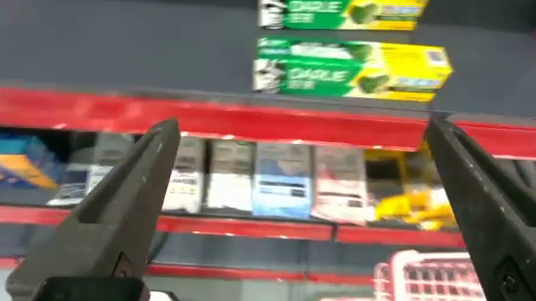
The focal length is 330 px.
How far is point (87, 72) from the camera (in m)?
0.321
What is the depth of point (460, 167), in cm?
10.3
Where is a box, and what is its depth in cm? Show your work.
Location: (335, 4)
Edge pixels: (260, 2), (425, 5)
Span in the image = √((425 − 260)² + (5 − 2)²) = 165 px
Actual span ≈ 18.6 cm
Distance from the camera = focal length × actual span ÷ span in the image = 330 × 18.6 ÷ 165 = 37.2 cm
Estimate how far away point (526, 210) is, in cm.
8.4
